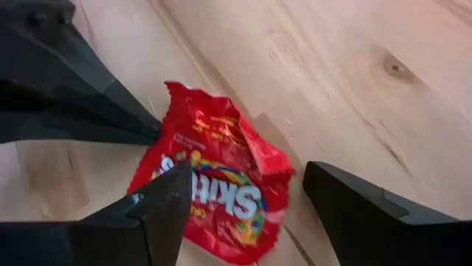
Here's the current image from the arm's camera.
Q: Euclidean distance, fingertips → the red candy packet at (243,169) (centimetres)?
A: 1.3 centimetres
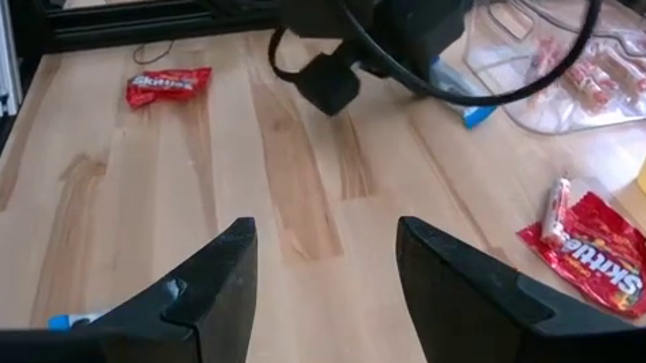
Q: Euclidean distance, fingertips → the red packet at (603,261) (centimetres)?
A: 26.8 centimetres
